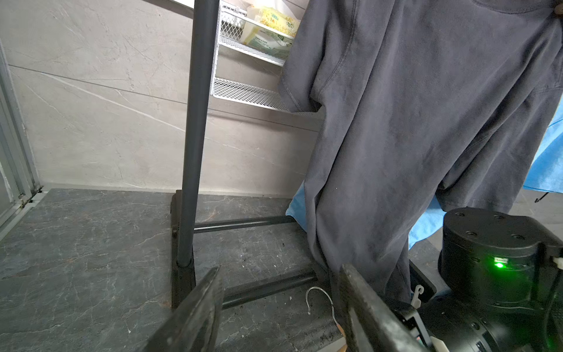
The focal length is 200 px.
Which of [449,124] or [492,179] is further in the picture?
[492,179]

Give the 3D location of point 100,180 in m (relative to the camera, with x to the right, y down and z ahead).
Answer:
(-0.443, 0.029, 0.482)

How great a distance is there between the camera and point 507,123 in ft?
1.071

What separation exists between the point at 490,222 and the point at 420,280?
17.60 inches

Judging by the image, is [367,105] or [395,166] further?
[395,166]

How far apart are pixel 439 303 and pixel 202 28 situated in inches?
13.05

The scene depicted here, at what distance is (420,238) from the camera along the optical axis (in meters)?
0.470

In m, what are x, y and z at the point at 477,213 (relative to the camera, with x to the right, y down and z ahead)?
(0.178, 0.038, 0.177)

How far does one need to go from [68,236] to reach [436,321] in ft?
1.839

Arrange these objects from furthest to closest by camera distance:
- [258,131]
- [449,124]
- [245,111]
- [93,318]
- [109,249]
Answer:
[258,131] → [245,111] → [109,249] → [449,124] → [93,318]

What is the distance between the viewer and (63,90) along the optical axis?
0.381m

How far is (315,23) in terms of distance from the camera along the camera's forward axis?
30.5 centimetres

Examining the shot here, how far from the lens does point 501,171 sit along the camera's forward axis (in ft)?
1.170

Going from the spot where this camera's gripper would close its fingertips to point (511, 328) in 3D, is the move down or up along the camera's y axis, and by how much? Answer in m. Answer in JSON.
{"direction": "down", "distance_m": 0.078}

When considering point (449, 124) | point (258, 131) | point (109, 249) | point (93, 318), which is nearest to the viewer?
point (93, 318)

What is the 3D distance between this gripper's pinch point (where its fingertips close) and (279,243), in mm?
425

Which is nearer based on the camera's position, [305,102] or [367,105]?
[367,105]

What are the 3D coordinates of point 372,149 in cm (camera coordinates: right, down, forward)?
(17.1, -3.3, 36.9)

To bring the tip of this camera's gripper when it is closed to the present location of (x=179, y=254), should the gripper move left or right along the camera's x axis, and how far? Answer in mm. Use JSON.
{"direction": "left", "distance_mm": 171}

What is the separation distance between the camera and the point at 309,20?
30.3cm

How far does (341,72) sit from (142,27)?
0.377 m

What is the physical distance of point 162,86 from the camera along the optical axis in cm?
42.7

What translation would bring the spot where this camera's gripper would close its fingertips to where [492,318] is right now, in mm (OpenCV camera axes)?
(183, 71, 75)

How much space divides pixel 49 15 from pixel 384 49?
0.554 m

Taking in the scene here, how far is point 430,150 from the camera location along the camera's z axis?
1.183ft

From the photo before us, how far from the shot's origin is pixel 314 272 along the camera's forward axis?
433 mm

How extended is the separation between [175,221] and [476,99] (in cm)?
59.2
